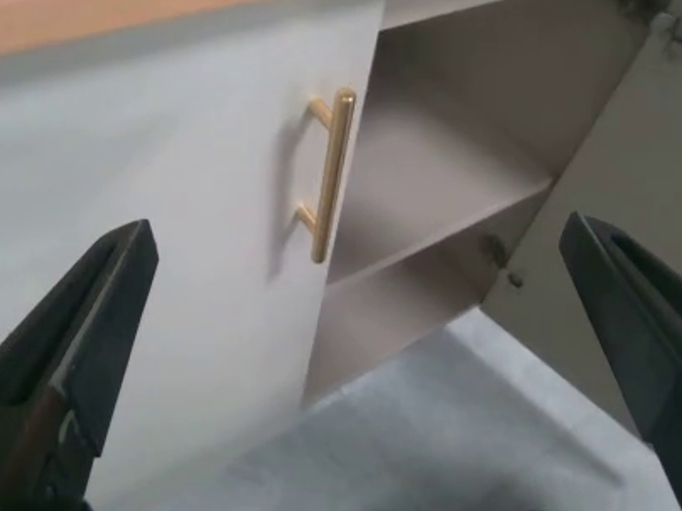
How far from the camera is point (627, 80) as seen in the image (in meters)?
0.622

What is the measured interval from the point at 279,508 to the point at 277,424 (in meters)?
0.174

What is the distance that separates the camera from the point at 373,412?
95.8 centimetres

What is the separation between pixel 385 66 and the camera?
83.5cm

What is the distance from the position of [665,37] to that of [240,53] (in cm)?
50.9

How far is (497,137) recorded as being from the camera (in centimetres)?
78.7

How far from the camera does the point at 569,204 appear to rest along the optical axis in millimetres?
753

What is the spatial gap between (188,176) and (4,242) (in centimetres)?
9.6

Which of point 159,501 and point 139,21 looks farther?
point 159,501

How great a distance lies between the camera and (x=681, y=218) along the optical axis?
0.653m

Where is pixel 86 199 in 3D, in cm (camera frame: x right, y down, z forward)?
(-12.6, -2.8, 26.8)

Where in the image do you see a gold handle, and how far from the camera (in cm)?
[326, 177], 34.4 cm

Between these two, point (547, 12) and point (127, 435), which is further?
point (547, 12)

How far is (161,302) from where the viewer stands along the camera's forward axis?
1.226ft

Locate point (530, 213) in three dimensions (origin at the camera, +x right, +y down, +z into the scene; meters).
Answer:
(0.273, -0.061, 0.806)

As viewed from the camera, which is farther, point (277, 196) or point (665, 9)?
point (665, 9)

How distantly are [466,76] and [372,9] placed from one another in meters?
0.562

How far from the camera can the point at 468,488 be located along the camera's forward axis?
0.895m
